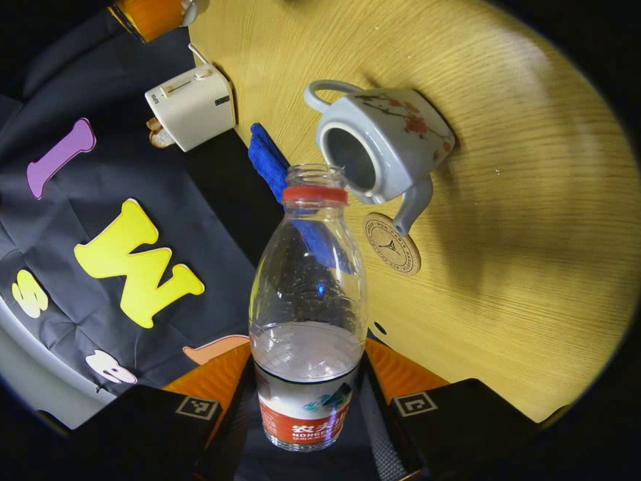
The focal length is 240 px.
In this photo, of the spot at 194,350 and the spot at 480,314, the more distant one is the spot at 194,350.
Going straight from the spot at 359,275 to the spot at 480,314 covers 24.5cm.
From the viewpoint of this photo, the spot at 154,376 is 54.0cm away.
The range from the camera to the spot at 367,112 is 9.7cm.
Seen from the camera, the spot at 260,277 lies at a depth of 9.8cm.
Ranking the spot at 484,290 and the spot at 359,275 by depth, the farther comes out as the spot at 484,290.
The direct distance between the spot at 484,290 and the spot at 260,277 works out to 23.8cm.
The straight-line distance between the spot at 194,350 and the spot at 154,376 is 26.8cm.
